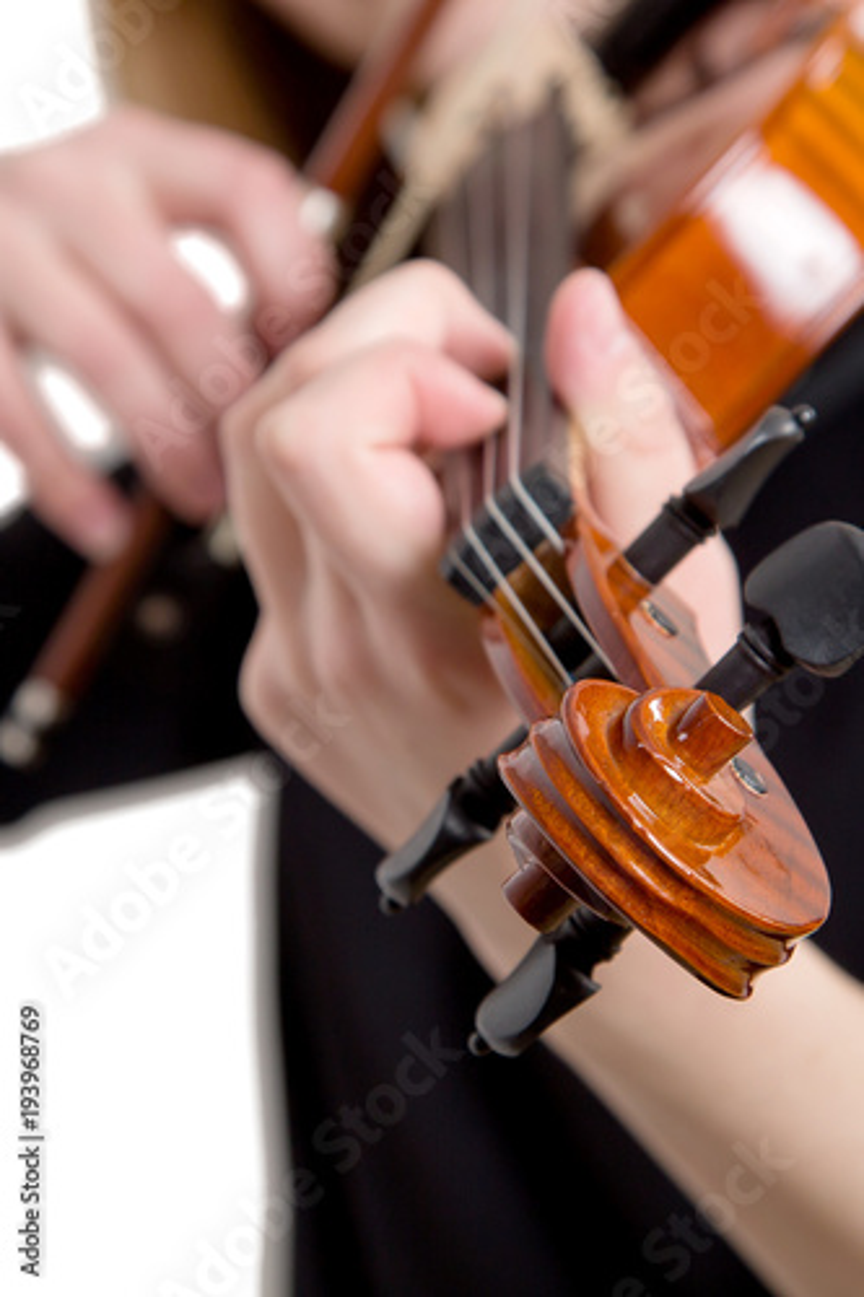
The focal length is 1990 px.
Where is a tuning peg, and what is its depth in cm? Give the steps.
Location: (717, 494)
Opposite edges: (636, 571), (808, 408)
Size in the image = √((808 − 636)² + (571 − 408)²) = 237 px
Actual size ≈ 3.6 cm
Distance = focal length × actual size / size in the image = 1990 × 3.6 / 237 = 30.2 cm
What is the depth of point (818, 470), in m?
0.448
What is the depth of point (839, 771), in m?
0.422
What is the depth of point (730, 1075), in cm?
33.2
